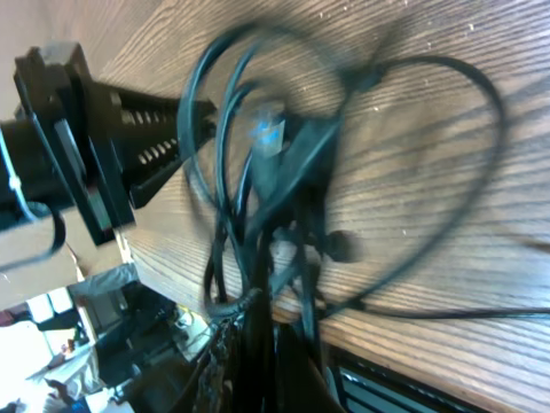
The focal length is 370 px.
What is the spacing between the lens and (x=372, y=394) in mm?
302

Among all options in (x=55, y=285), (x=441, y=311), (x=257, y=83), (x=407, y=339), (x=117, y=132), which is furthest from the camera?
(x=55, y=285)

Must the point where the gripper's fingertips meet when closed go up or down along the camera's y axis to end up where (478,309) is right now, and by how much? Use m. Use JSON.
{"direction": "down", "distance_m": 0.028}

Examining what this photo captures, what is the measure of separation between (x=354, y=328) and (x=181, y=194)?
304 millimetres

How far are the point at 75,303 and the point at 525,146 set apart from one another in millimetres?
1469

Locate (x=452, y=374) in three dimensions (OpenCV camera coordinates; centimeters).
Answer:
(12.3, 11.6, 25.8)

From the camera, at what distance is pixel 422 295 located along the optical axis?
0.256 metres

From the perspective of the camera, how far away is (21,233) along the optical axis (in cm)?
73.3

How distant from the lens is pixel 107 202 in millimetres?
209

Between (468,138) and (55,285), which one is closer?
(468,138)

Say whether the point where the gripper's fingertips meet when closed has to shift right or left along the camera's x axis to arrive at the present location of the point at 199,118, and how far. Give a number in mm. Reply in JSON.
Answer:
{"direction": "left", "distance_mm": 46}

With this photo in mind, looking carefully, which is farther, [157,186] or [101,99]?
[157,186]

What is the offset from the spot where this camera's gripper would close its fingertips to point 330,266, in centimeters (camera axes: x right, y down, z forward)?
(5.0, 1.7, 22.6)

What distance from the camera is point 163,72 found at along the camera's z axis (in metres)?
0.440

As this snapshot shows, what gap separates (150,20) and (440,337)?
43.0 centimetres

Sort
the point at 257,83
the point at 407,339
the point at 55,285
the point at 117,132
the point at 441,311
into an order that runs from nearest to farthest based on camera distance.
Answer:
the point at 117,132
the point at 441,311
the point at 407,339
the point at 257,83
the point at 55,285

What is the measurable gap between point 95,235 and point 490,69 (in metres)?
0.232

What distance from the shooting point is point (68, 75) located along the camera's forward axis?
0.652 feet

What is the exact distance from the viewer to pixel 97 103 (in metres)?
0.201

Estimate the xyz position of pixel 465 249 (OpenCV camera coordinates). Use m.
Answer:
(0.113, 0.025, 0.221)

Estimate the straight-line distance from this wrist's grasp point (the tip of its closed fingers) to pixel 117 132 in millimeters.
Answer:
147

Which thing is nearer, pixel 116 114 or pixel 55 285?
pixel 116 114

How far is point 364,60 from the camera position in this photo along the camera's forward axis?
0.758ft

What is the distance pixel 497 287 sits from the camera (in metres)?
0.213

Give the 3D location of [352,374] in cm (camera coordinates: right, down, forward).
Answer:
(6.6, 14.3, 31.7)

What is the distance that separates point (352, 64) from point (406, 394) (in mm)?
240

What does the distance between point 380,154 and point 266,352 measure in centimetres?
19.3
